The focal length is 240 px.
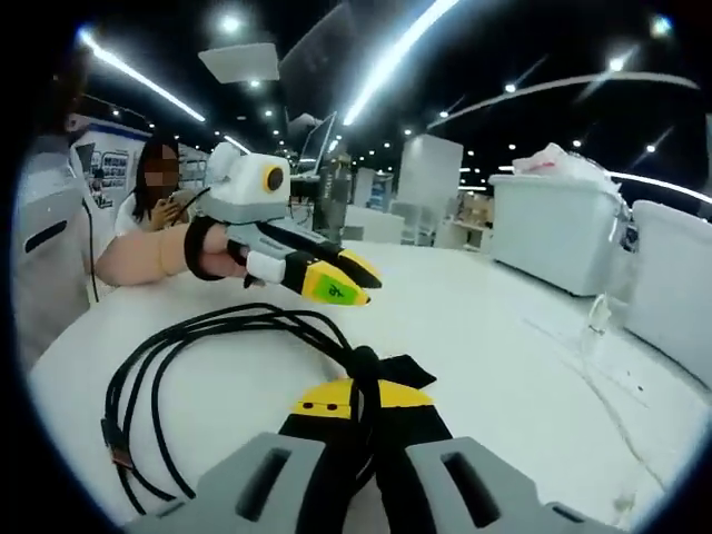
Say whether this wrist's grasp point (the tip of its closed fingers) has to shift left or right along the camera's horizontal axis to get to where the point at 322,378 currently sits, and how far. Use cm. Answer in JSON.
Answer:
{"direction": "left", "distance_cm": 4.7}

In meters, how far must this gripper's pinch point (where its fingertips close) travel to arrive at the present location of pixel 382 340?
0.085

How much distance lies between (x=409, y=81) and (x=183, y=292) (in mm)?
4197

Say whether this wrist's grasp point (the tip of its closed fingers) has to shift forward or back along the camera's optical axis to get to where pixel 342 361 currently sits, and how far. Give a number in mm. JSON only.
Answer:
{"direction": "forward", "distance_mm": 33}

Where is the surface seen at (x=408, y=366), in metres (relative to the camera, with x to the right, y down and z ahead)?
(0.029, 0.078, 0.172)

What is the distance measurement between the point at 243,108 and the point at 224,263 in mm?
5510

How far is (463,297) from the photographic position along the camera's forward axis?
35.0 cm

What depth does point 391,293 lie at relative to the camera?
1.095 ft

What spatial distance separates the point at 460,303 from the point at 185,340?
337 millimetres

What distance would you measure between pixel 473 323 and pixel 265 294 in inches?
10.24

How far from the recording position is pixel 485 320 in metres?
0.272

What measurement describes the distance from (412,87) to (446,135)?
1.902 m

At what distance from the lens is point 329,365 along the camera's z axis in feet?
0.547

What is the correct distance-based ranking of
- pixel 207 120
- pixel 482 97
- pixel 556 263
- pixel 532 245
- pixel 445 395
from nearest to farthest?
pixel 445 395, pixel 556 263, pixel 532 245, pixel 482 97, pixel 207 120

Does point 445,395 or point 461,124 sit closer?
point 445,395

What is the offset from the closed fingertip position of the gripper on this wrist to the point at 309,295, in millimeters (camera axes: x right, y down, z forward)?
(-58, -35, 43)

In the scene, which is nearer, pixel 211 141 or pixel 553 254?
pixel 553 254

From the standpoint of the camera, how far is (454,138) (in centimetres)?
475.7

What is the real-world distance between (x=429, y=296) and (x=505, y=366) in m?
0.171

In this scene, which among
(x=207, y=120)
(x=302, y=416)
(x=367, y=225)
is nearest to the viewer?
(x=302, y=416)

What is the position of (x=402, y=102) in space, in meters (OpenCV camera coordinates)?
(0.573, -3.149, 3.678)

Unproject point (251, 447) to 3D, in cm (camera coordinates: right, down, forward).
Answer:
(-3.5, 5.3, 4.7)

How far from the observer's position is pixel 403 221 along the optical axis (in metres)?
2.187

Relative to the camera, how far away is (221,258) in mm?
200

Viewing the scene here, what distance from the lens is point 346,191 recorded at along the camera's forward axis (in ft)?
1.666

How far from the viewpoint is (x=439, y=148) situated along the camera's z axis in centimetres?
461.1

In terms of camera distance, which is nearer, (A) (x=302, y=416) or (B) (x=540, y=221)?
(A) (x=302, y=416)
